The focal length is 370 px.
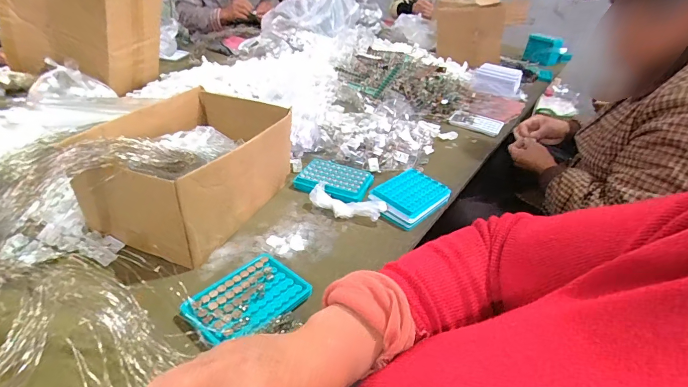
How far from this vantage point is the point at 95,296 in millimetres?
395

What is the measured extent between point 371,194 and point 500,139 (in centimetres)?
51.6

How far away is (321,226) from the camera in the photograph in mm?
612

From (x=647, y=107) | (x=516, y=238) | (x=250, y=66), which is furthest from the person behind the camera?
(x=250, y=66)

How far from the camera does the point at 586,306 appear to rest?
22.5 cm

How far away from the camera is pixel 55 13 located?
0.85 m

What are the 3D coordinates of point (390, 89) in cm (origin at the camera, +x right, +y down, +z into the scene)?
(12.8, -28.8, 103.3)

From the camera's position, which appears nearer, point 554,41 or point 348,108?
point 348,108

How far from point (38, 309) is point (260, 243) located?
0.860ft

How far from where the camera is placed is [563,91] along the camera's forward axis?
7.953ft

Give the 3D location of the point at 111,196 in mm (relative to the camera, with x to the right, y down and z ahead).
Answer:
(-300, 4, 484)

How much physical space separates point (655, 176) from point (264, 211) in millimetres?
670

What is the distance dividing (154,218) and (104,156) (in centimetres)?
9.4

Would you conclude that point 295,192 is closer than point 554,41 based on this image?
Yes

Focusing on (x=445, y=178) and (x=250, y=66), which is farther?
(x=250, y=66)

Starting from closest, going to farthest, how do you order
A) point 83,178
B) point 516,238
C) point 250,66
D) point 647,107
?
point 516,238 → point 83,178 → point 647,107 → point 250,66

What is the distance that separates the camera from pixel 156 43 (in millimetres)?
1015

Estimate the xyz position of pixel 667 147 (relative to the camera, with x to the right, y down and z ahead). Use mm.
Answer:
(547, -78, 632)

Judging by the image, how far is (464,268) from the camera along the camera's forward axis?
0.34 m

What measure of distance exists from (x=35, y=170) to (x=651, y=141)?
905 millimetres

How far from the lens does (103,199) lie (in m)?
0.49

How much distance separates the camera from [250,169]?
574 mm

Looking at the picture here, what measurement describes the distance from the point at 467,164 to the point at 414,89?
0.30 m
